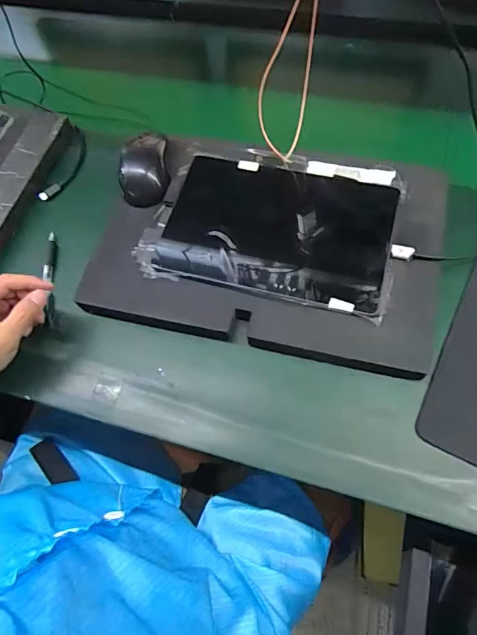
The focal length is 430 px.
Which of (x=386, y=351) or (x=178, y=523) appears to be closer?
(x=386, y=351)

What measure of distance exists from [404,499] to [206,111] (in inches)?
24.23

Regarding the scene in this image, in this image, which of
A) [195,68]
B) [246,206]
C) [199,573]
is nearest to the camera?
[199,573]

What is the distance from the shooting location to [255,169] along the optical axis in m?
0.517

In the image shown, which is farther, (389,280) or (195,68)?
(195,68)

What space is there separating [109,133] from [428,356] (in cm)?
51.8

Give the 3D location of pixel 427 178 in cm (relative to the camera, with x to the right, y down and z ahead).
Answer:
(21.8, -16.0, 49.1)

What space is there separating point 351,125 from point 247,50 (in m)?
0.260

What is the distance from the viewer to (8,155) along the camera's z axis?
561 mm

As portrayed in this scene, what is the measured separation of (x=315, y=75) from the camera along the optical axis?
729 mm

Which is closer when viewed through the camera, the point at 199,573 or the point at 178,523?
the point at 199,573

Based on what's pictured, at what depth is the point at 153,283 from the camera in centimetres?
47.3

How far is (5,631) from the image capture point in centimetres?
21.9

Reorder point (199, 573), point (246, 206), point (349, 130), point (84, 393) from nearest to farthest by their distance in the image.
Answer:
point (199, 573) < point (84, 393) < point (246, 206) < point (349, 130)

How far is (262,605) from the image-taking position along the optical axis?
0.484 metres

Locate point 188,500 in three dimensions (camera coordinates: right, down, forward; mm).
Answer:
(-67, 243, 564)

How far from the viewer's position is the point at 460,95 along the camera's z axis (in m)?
0.717

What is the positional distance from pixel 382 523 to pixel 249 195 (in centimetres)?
65.6

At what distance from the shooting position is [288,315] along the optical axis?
0.445 m

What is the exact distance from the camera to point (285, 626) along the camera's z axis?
1.640 feet

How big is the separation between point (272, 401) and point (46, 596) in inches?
10.07

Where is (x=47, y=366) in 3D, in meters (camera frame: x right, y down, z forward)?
(-0.211, 0.054, 0.471)

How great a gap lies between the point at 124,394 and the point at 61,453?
0.204 metres
